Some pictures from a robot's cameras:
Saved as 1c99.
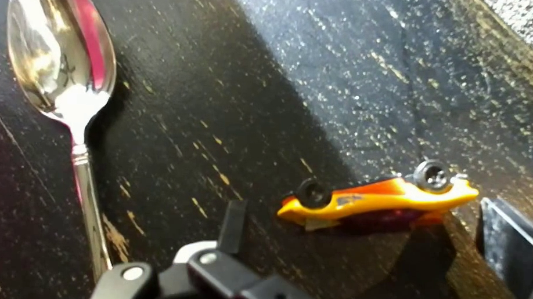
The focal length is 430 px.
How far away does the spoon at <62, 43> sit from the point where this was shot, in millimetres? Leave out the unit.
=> 183
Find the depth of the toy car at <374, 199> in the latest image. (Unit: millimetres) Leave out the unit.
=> 151
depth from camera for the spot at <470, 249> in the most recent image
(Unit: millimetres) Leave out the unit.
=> 173
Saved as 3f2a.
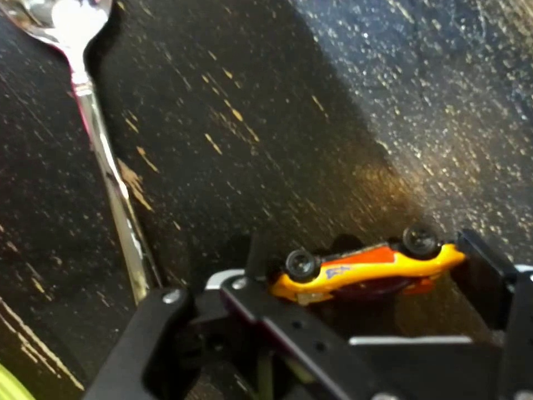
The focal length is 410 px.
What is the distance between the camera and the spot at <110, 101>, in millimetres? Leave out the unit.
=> 164
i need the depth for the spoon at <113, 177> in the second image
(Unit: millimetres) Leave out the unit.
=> 157
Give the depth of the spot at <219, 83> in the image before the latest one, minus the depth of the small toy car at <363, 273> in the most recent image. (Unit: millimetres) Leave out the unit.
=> 54
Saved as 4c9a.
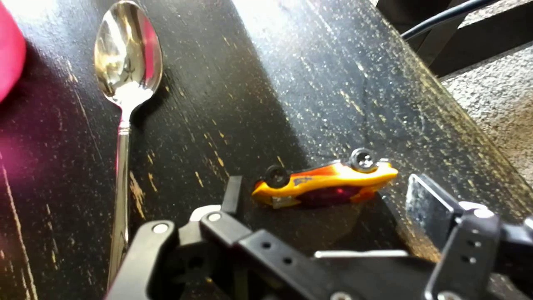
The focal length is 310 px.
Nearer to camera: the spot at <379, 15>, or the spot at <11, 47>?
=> spot at <11, 47>
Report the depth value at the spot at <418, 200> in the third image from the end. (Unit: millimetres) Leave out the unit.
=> 150
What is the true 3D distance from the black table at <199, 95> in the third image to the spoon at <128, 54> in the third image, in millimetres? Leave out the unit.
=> 49
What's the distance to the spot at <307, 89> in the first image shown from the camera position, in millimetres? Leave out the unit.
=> 196
